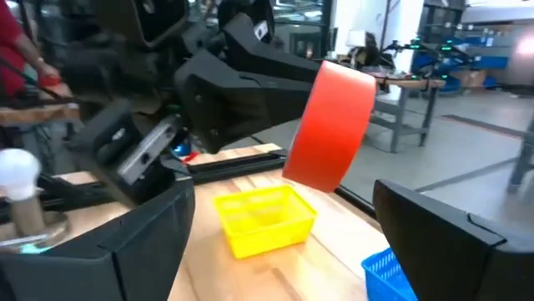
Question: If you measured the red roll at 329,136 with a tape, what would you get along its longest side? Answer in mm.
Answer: 56 millimetres

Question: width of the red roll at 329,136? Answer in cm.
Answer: 2.6 centimetres

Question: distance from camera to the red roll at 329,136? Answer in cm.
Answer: 11.2 centimetres

